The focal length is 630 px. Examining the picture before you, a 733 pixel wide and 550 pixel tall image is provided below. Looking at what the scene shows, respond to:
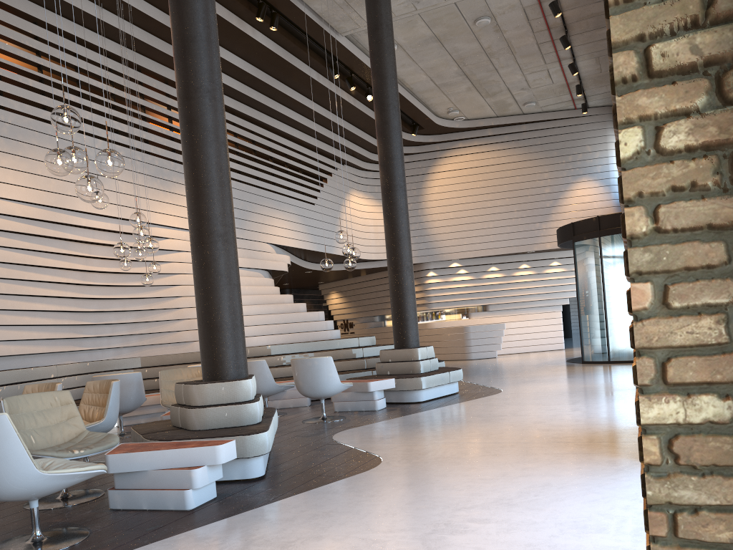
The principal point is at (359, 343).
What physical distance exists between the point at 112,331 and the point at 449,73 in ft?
27.9

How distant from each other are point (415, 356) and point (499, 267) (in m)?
9.22

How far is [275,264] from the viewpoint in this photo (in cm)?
1234

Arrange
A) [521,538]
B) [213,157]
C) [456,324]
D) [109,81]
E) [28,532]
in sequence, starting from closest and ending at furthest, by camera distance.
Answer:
1. [521,538]
2. [28,532]
3. [213,157]
4. [109,81]
5. [456,324]

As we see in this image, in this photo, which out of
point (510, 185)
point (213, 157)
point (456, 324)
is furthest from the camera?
point (456, 324)

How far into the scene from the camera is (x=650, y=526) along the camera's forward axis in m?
1.47

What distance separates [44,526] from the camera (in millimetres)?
3835

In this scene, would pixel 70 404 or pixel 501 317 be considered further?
pixel 501 317

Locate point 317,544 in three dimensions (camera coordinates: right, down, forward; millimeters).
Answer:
(-201, 970, 3044)

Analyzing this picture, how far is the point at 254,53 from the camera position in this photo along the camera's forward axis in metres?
10.5

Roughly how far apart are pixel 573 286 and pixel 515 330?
199 centimetres

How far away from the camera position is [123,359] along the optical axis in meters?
9.72

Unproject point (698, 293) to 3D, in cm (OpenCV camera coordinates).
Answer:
(75, -11, 140)

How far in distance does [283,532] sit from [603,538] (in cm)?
156

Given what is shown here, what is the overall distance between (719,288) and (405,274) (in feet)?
25.4

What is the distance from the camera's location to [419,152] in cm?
1673

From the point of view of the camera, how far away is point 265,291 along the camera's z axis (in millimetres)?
11460

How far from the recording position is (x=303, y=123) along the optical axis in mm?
13124

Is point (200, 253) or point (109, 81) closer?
point (200, 253)

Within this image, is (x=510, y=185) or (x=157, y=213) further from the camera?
(x=510, y=185)

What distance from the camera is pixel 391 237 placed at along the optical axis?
29.8 ft

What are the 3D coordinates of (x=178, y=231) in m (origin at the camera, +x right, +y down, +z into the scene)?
(-2.86, -1.76, 9.98)

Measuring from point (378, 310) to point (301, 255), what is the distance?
5153 millimetres
